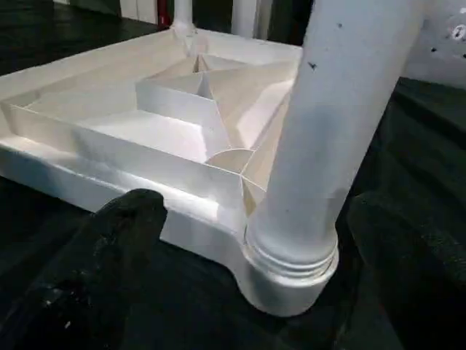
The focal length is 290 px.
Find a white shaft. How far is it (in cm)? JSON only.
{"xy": [358, 41], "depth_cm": 9.2}
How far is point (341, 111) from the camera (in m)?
0.105
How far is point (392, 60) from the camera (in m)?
0.096
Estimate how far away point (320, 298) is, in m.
0.176
